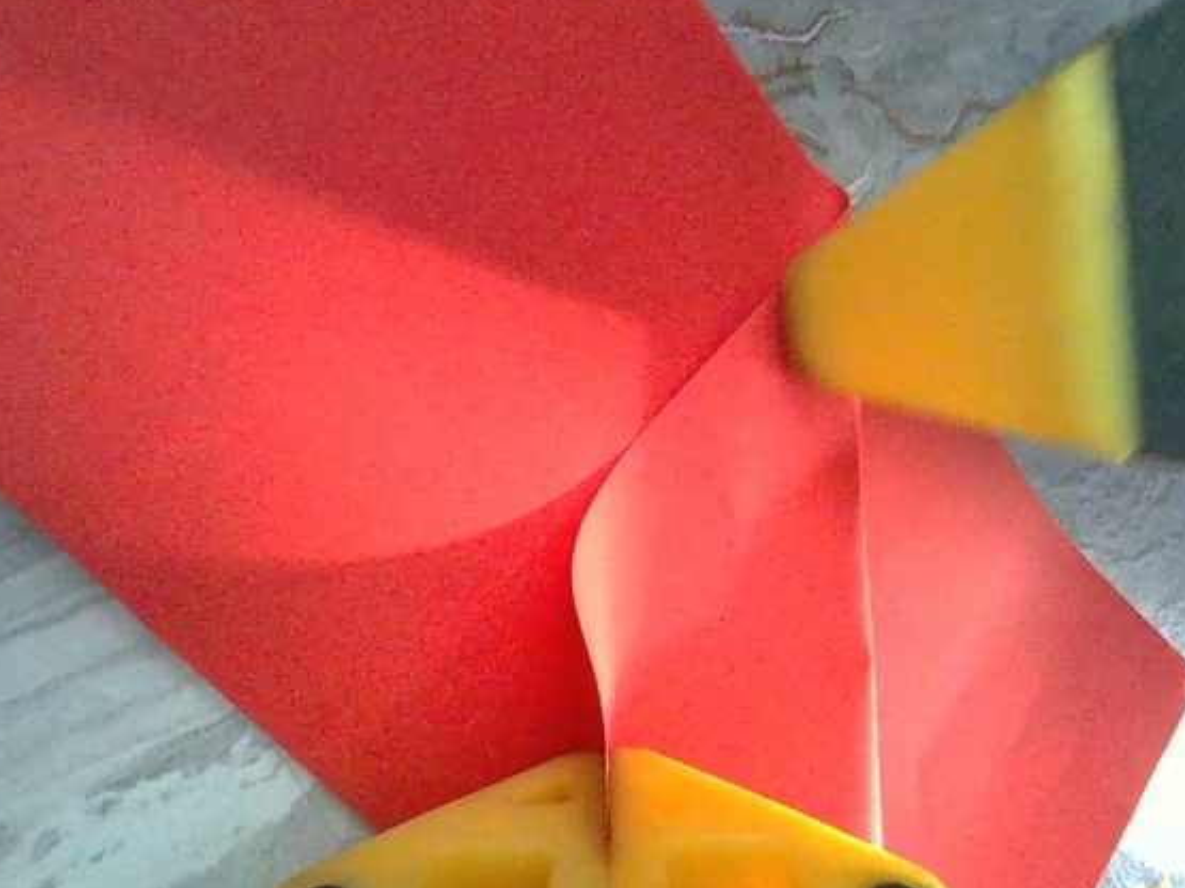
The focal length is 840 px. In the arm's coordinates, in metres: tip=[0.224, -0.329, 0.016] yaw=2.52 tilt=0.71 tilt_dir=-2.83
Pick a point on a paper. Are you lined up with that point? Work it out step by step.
Paper: pixel (312, 282)
Going straight down, the gripper lands at: (595, 796)
Error right in the image: about -0.033 m
Error up in the image: about 0.055 m
Image right, in the arm's axes = (cos(yaw), sin(yaw)) = (cos(2.52), sin(2.52)) = (-0.813, 0.582)
Image up, in the arm's axes = (-sin(yaw), cos(yaw)) = (-0.582, -0.813)
Move = error right * image right + error up * image up = -0.033 * (-0.813, 0.582) + 0.055 * (-0.582, -0.813) = (-0.005, -0.064) m
New position = tip + move = (0.224, -0.329) + (-0.005, -0.064) = (0.219, -0.393) m
Length of the move = sqrt((-0.005)^2 + (-0.064)^2) = 0.064 m
Lined up (within 0.02 m)? 0.064 >= 0.02, so no
